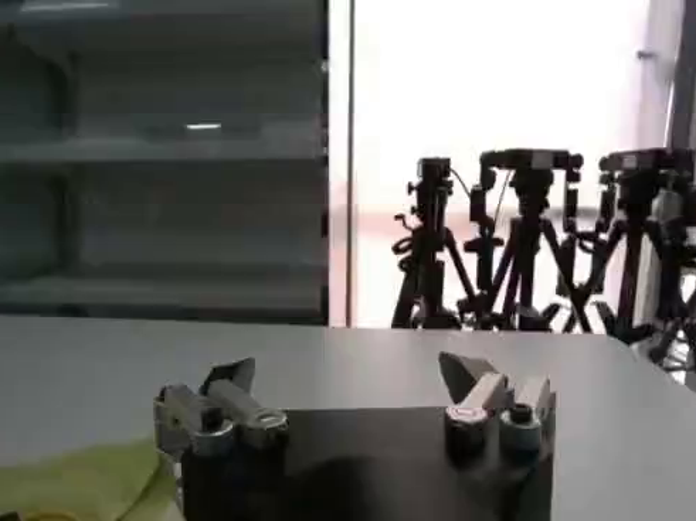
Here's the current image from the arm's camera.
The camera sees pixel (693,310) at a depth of 119.1 cm.
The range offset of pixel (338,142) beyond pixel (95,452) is 68.2 cm.
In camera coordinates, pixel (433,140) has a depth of 157.9 cm.
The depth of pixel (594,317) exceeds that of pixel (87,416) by 96.8 cm.
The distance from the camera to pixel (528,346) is 59.9 cm.
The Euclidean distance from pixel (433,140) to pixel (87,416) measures 138.6 cm.
